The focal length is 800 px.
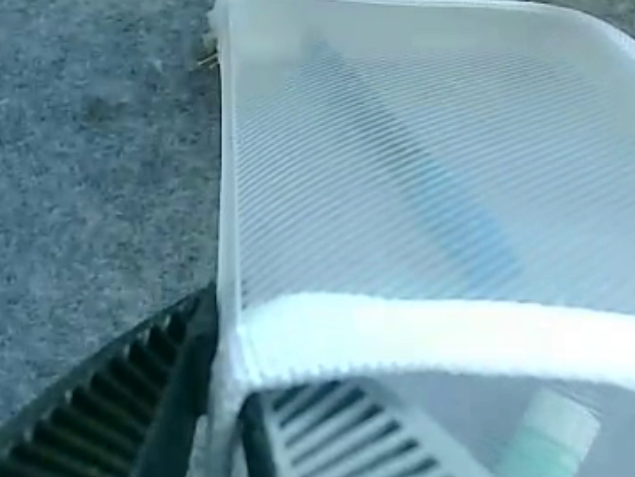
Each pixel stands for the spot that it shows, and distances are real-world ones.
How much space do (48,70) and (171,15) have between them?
0.048 meters

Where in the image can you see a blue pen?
[439,201]

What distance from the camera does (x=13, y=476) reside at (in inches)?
3.52

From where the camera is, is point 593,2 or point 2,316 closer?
point 2,316

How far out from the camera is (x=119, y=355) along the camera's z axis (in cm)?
11.7

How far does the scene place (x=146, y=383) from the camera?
11.3cm

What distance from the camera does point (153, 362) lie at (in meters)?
0.118

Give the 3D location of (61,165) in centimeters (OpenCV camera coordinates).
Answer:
(-8.6, -2.4, 26.3)

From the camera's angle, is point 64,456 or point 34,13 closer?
point 64,456

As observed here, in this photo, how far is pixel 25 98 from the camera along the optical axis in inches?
10.60

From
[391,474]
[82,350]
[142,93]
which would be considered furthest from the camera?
[142,93]

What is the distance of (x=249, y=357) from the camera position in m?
0.112

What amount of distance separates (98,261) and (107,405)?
0.156 meters

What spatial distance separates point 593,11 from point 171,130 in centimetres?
15.7

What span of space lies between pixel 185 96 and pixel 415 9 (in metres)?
0.083

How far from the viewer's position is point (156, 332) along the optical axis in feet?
0.410

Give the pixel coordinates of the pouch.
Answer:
(474, 174)

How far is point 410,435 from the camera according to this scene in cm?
9.9

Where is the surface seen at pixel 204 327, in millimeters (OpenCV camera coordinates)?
(-18, 14, 129)
